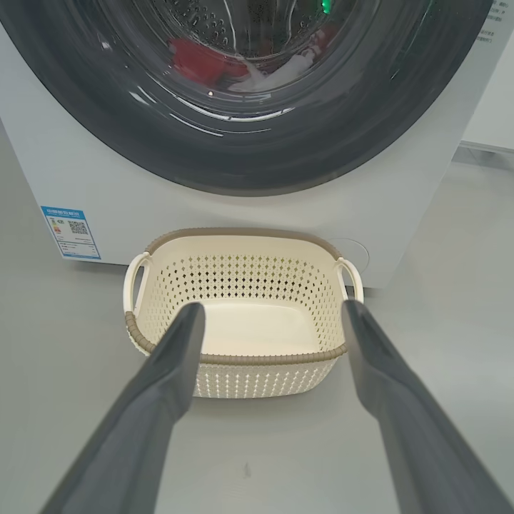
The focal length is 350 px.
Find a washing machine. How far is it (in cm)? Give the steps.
Position in the image: (203, 113)
Edges: (11, 143), (458, 143)
Span in pixels = 458 − 11 = 447 px
Actual span ≈ 58.3 cm
Depth = focal length × actual span / span in pixels = 350 × 58.3 / 447 = 45.6 cm
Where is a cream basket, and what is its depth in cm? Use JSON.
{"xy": [260, 273], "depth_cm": 57.9}
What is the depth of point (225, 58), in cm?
43.0
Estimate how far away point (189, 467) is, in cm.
40.9
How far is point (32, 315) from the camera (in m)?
0.538
